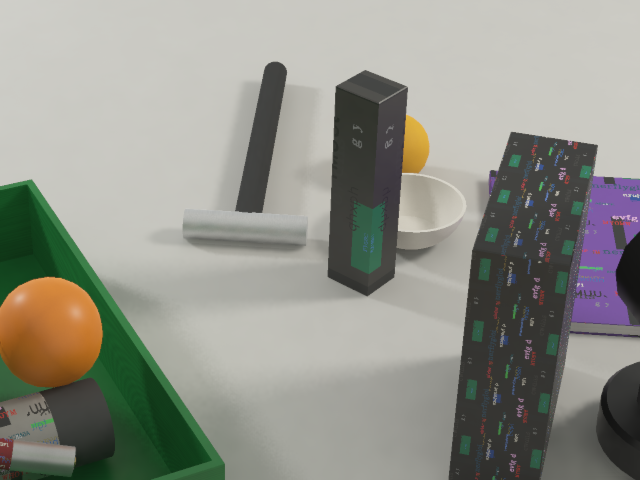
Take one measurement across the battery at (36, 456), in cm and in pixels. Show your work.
Real size ≈ 2.0 cm
Edges: (35, 472), (38, 442)
Apparent size = √((38 - 35)² + (472 - 442)²) = 30 px
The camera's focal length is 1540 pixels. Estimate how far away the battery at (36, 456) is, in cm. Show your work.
Depth = focal length · real size / apparent size = 1540 · 2.0 / 30 = 102.7 cm
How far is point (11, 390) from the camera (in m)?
1.193
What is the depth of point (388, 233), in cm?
130.4
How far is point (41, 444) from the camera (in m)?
1.053
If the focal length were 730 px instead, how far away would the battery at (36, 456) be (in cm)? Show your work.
Depth = focal length · real size / apparent size = 730 · 2.0 / 30 = 48.7 cm
